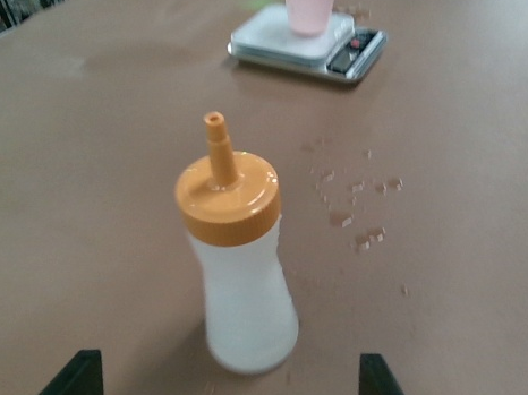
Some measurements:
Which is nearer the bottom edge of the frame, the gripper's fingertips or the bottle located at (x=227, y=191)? The gripper's fingertips
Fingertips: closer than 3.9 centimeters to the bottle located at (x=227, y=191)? Nope
